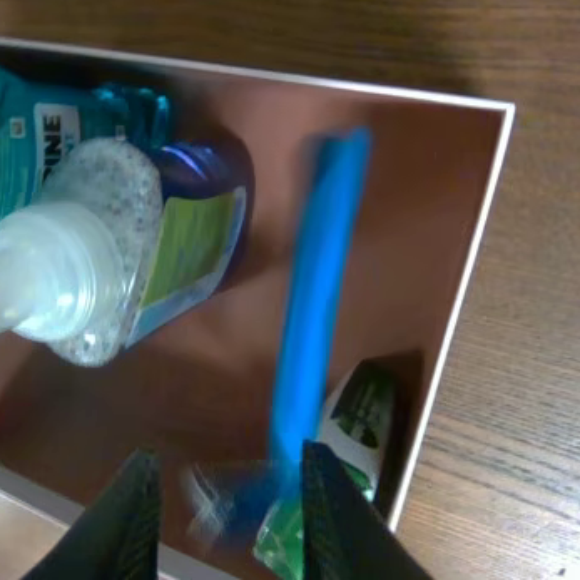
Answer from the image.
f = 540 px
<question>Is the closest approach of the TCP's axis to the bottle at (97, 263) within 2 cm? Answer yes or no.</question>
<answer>no</answer>
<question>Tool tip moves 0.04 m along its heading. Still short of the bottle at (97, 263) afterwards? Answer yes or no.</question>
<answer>yes</answer>
